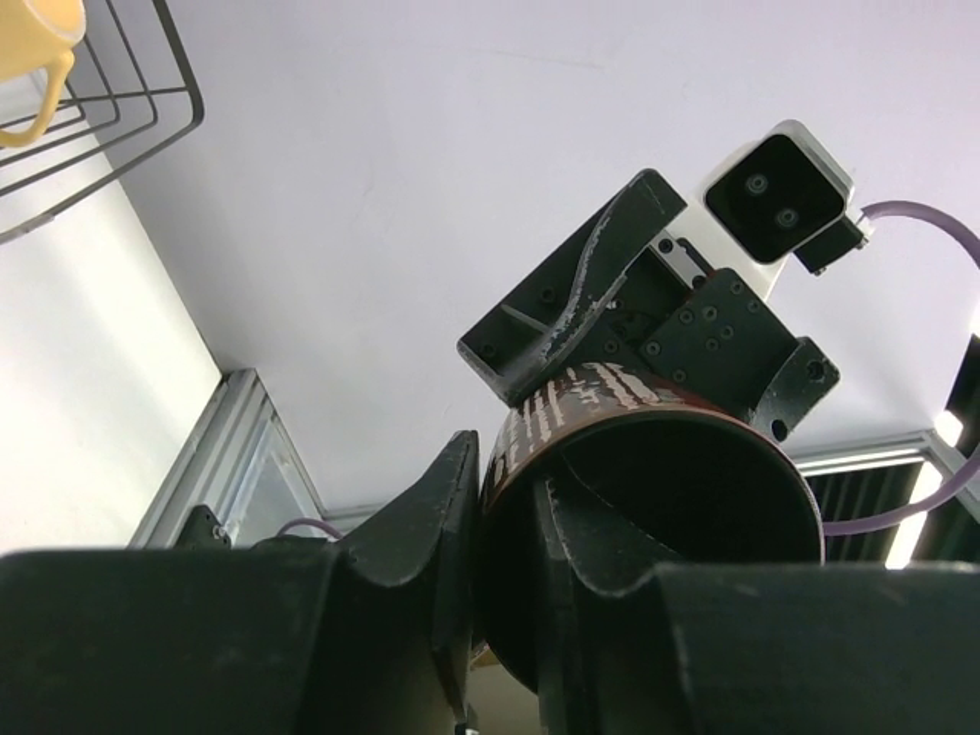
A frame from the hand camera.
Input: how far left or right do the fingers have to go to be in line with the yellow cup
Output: Left 10 inches.
